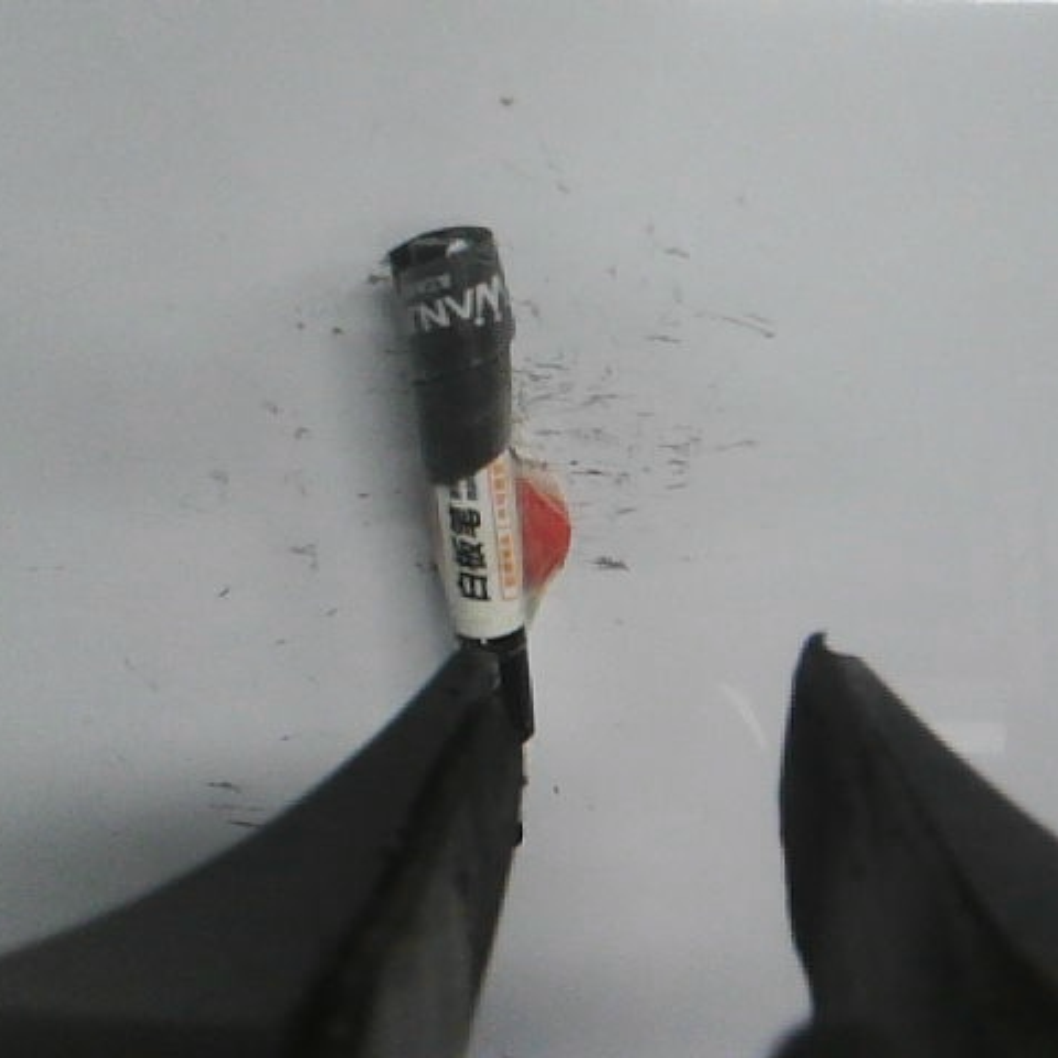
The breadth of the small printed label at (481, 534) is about 0.015 m.
